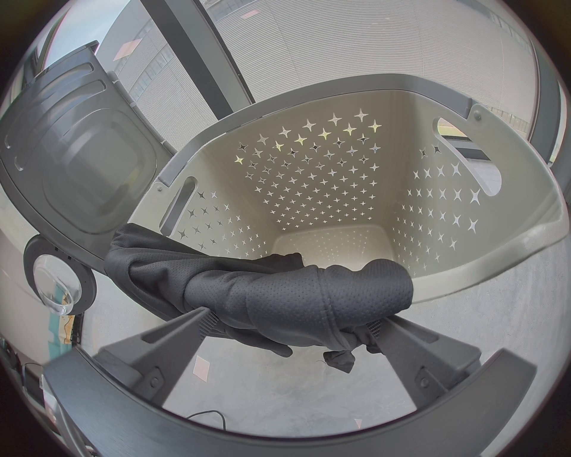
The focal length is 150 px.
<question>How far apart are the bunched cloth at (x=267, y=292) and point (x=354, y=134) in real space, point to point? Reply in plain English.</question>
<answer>It's about 257 millimetres.</answer>
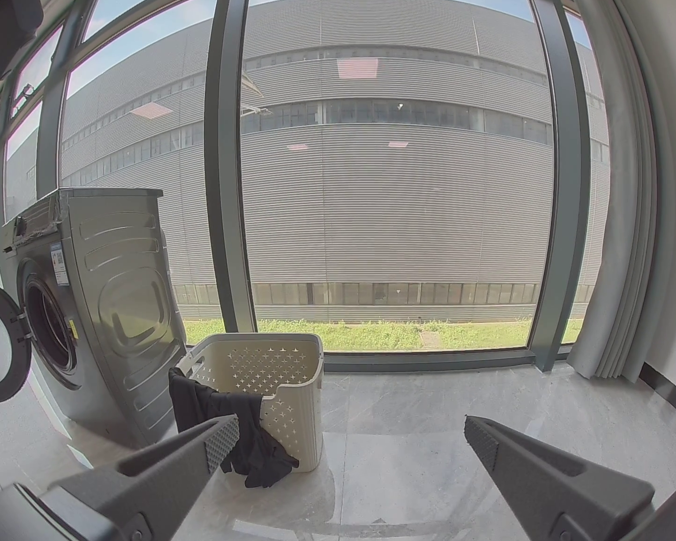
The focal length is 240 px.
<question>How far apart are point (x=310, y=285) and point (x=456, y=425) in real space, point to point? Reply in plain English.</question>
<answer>It's about 822 millimetres.</answer>
